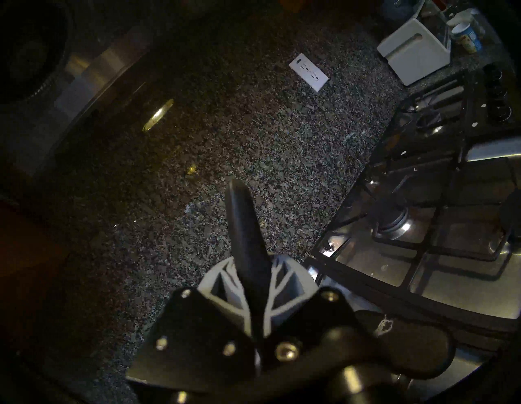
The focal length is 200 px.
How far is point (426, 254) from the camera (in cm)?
22.7
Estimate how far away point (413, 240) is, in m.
0.264
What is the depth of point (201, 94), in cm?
46.2
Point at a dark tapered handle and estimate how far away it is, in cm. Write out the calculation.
Location: (248, 247)
Endpoints: (234, 261), (267, 252)
Size in pixels = sqrt((267 - 234)^2 + (261 - 252)^2) = 34 px
Physical size: about 1.8 cm
Depth = focal length * physical size / size in pixels = 200 * 1.8 / 34 = 10.6 cm
